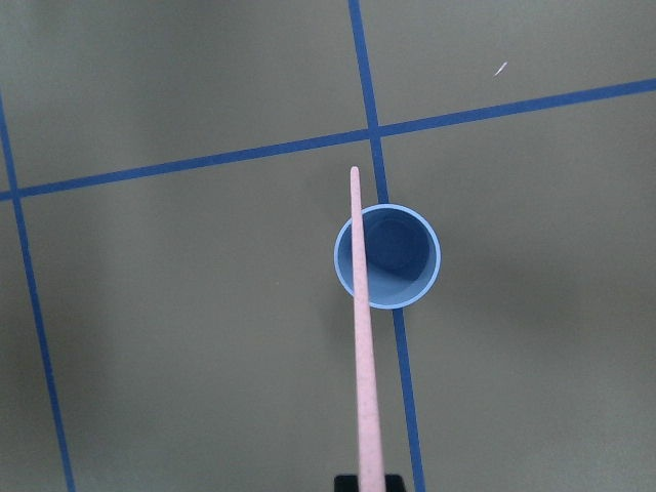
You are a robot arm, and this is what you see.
Along the camera's viewing axis, point (264,35) is 457 mm out.
Point (330,299) sits 472 mm from the camera.
The range from the camera to point (432,475) is 472 mm.
The distance between the lens and point (136,449) is 527 mm.
From the lens, point (262,373) is about 492 mm away.
Point (327,30) has a depth from the camera of 446 mm.
The estimated depth of point (88,133) from the camera is 499 mm.
